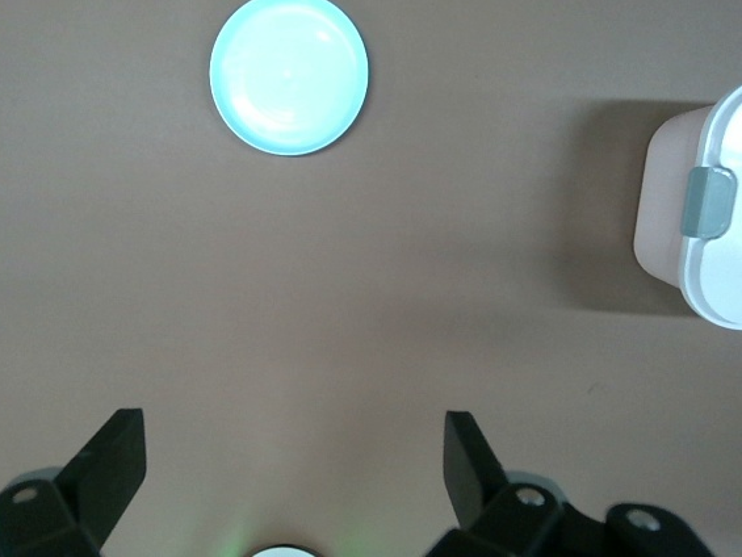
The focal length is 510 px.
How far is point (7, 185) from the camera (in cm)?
63.9
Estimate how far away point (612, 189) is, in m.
0.612
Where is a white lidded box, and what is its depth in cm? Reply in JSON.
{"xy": [703, 150], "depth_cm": 46.2}
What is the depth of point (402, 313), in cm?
64.6
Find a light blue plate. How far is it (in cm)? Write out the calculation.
Position in the image: (290, 71)
Edge pixels: (209, 72), (368, 72)
Size in pixels = 368 − 209 = 159 px
Physical size ≈ 18.5 cm
Distance from the camera = focal length × physical size / size in pixels = 510 × 18.5 / 159 = 59.3 cm
